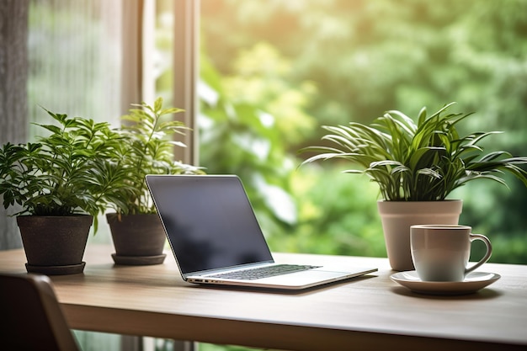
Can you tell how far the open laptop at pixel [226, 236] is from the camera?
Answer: 171 cm
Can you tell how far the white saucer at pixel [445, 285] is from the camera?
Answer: 143 cm
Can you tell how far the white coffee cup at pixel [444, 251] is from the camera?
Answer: 147 cm
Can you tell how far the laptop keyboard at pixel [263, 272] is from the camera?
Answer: 160 cm
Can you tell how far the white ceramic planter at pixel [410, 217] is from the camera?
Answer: 168 cm
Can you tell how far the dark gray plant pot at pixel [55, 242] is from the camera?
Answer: 165 cm
